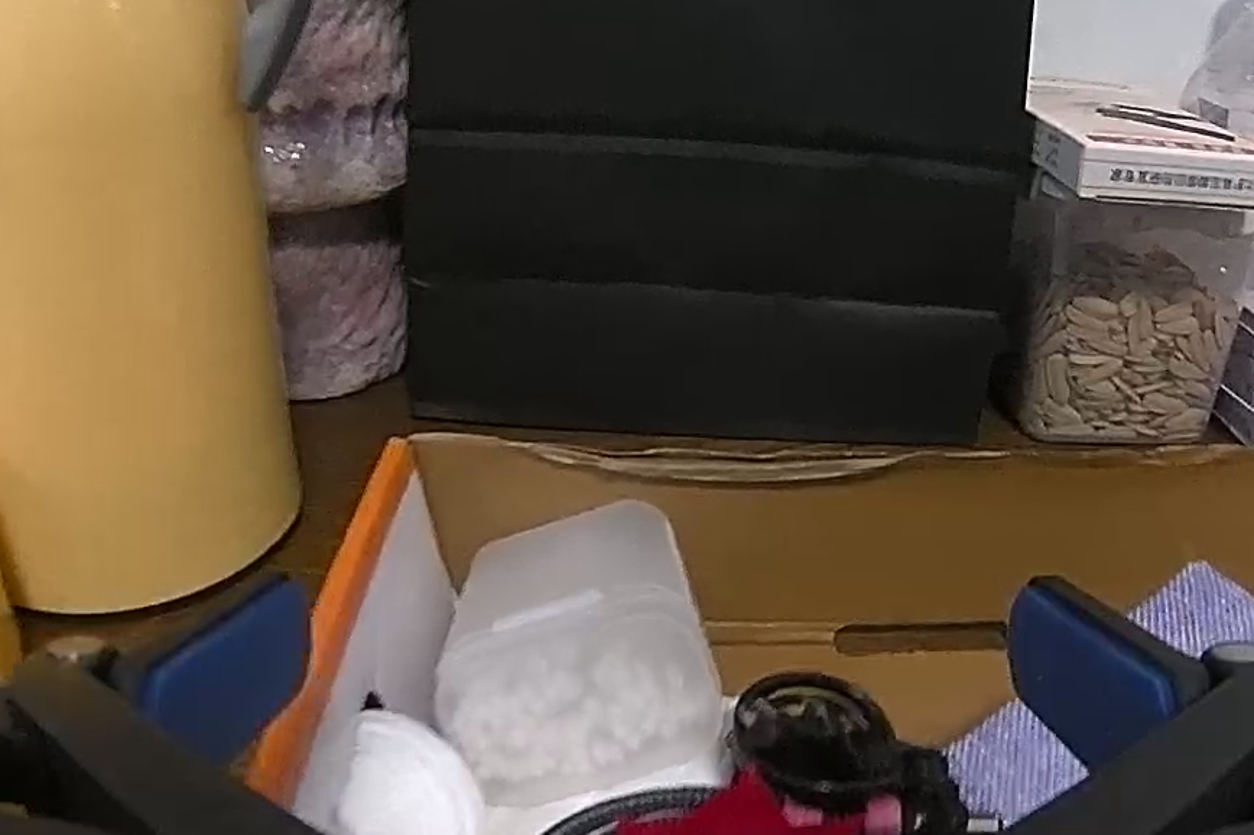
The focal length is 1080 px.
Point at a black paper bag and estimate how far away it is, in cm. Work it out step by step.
Location: (720, 55)
Edges: (408, 33), (1027, 69)
Apparent span = √((1027 − 408)² + (69 − 33)²) = 620 px
True span ≈ 24.9 cm
Depth = focal length × true span ÷ apparent span = 1080 × 24.9 ÷ 620 = 43.4 cm
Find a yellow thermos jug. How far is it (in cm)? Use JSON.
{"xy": [77, 243], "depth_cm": 27.9}
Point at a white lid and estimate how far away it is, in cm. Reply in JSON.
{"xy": [402, 792], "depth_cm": 21.1}
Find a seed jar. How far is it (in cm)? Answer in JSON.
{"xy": [1124, 337], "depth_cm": 43.8}
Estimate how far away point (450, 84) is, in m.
0.423
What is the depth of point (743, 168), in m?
0.428
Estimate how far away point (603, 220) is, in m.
0.438
